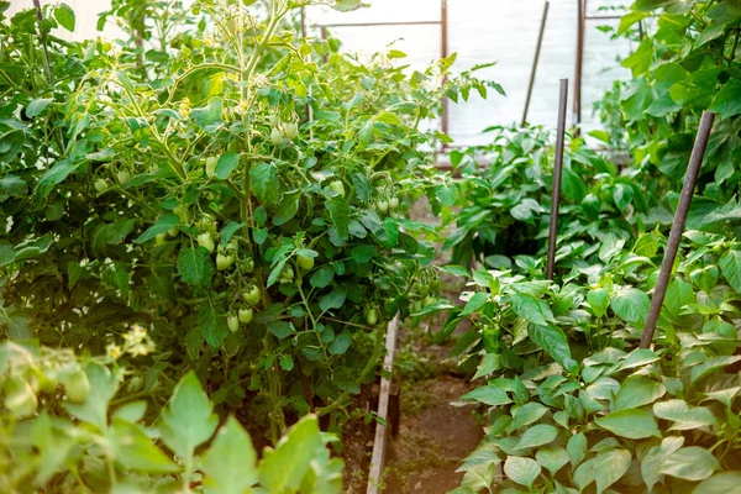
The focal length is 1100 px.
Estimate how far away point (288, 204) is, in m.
2.682
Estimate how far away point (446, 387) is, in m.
3.943
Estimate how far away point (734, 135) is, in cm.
321.3
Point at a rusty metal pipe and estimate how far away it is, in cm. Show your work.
Position in the image: (677, 225)
Opposite edges: (645, 346), (709, 111)
Span in the image = √((709 − 645)² + (346 − 111)²) = 244 px
Real span ≈ 60.0 cm
Depth = focal length × real span ÷ span in the image = 1100 × 60.0 ÷ 244 = 270.5 cm
